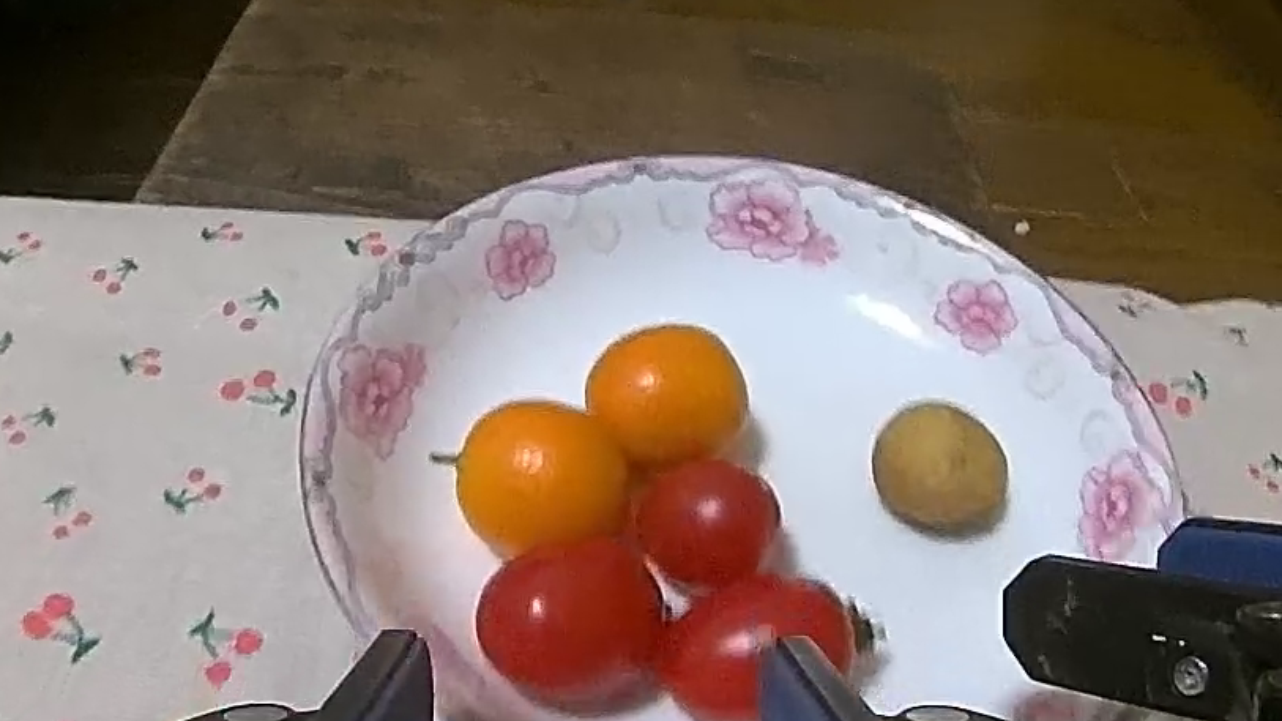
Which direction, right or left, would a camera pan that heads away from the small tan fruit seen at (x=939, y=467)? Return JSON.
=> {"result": "left"}
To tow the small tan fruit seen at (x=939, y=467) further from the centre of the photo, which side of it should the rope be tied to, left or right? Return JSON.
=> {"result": "right"}
